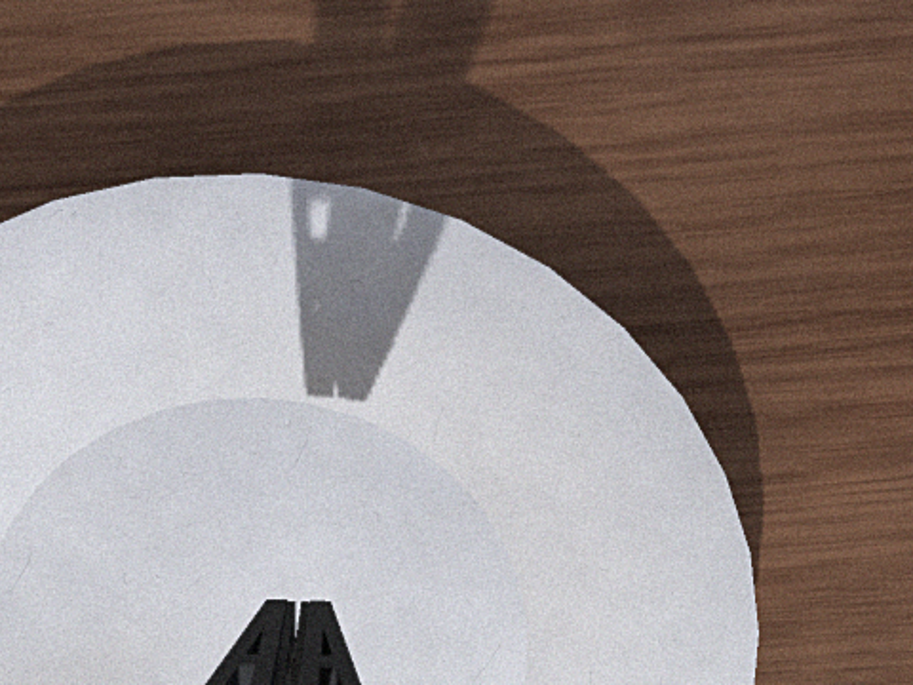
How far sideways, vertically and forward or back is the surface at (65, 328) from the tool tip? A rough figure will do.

Move 5 cm to the left, 6 cm up and 2 cm forward.

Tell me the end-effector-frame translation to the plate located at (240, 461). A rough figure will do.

2 cm to the left, 2 cm up and 3 cm forward from the fingertips.

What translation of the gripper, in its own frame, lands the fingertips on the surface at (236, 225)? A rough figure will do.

It needs 1 cm to the left, 8 cm up and 2 cm forward.

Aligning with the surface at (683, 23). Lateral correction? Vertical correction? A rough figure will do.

Just 8 cm to the right and 12 cm up.

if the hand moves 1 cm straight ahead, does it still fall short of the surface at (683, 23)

yes

